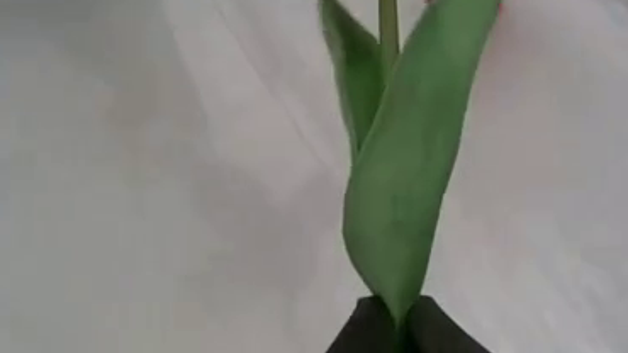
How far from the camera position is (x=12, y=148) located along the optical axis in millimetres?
363

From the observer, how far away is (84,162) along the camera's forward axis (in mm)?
347

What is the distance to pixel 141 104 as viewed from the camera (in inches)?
14.58

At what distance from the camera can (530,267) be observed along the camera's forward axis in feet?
0.875

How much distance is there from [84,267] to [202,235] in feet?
0.219

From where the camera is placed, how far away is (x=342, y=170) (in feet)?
1.041

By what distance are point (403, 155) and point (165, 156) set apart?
0.257 metres

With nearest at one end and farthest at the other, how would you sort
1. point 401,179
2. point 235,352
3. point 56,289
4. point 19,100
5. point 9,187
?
point 401,179
point 235,352
point 56,289
point 9,187
point 19,100

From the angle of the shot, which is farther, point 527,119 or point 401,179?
point 527,119

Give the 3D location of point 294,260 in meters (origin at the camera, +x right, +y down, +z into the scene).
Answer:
(-0.010, 0.044, 0.287)

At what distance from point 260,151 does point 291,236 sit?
0.206ft

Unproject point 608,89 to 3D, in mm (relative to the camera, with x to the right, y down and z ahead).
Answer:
(177, -52, 327)

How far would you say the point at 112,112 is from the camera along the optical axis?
369mm

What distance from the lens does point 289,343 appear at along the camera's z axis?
0.261 meters

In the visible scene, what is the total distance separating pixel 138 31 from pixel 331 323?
0.267m

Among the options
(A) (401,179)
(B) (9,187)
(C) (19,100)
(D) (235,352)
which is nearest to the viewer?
(A) (401,179)

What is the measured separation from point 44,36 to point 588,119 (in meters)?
0.380

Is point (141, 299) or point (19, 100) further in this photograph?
point (19, 100)

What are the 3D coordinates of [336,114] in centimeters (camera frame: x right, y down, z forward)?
(1.5, -3.7, 34.3)

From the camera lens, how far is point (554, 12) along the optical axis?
371 mm

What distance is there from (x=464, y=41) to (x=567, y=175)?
217 millimetres

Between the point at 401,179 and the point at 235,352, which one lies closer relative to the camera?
the point at 401,179

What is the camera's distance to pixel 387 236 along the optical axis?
106 mm
